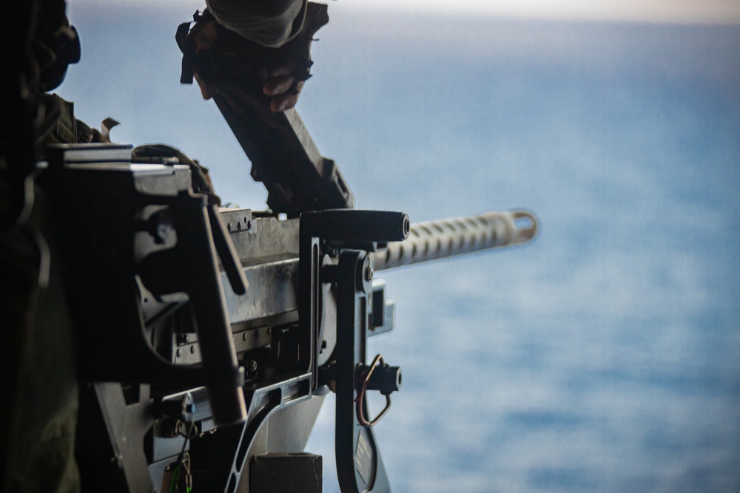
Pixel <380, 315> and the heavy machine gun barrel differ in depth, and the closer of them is pixel <380, 315>.
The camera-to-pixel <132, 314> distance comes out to 1.7 metres.
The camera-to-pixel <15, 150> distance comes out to 1.5 metres.
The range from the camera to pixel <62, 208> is 1.6 metres.
